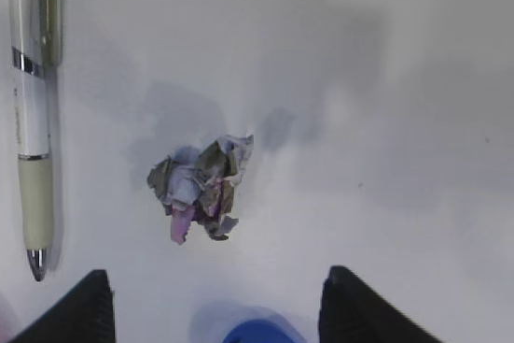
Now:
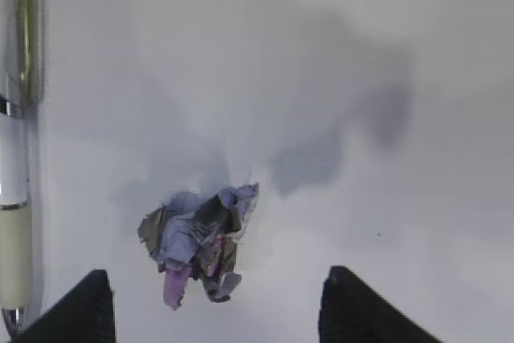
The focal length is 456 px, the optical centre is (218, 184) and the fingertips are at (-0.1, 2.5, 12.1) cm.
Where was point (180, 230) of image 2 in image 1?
[184, 176]
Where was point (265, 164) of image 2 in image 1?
[258, 119]
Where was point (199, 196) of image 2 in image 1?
[200, 150]
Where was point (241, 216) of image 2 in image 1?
[237, 162]
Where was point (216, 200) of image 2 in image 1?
[216, 145]
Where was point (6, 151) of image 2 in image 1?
[31, 107]
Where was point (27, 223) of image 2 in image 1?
[49, 172]
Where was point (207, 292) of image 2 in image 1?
[208, 231]
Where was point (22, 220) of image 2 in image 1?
[45, 169]
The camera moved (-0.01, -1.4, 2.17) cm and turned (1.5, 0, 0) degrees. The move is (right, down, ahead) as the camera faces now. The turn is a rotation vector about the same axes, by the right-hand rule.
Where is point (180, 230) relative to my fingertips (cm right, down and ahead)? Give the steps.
Match in image 1: (184, 176)
Lens distortion: small
Corrected for the turn = (184, 176) rotated by (-1.5, 0, 0) degrees = (184, 188)
Parallax in y = 188 - 230 = -42 px
Pixels from centre = 188 - 184 = 4 px
Depth = (focal length · move down - pixels from centre · move ahead) / parallax = (456 · (-1.4) - 4 · 2.17) / (-42) = (-638.4 - 8.68) / (-42) = -647.08 / (-42) = 15.4 cm
Right of the camera = (x - centre x) · depth / focal length = (180 - 218) · 15.4 / 456 = -1.3 cm
Down from the camera = (y - centre y) · depth / focal length = (230 - 184) · 15.4 / 456 = 1.6 cm
From the fingertips = (right, down, depth) - fingertips = (-1.3, 1.6, 15.4) - (-0.1, 2.5, 12.1) = (-1.2, -0.9, 3.3) cm
Between the fingers? no
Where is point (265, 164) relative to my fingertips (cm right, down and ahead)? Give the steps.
Match in image 1: (258, 119)
Lens distortion: small
Corrected for the turn = (258, 119) rotated by (-1.5, 0, 0) degrees = (258, 131)
Parallax in y = 131 - 164 = -33 px
Pixels from centre = 131 - 184 = -53 px
Depth = (focal length · move down - pixels from centre · move ahead) / parallax = (456 · (-1.4) - (-53) · 2.17) / (-33) = (-638.4 - (-115.01)) / (-33) = -523.39 / (-33) = 15.9 cm
Right of the camera = (x - centre x) · depth / focal length = (265 - 218) · 15.9 / 456 = 1.6 cm
Down from the camera = (y - centre y) · depth / focal length = (164 - 184) · 15.9 / 456 = -0.7 cm
From the fingertips = (right, down, depth) - fingertips = (1.6, -0.7, 15.9) - (-0.1, 2.5, 12.1) = (1.7, -3.2, 3.8) cm
Between the fingers? no
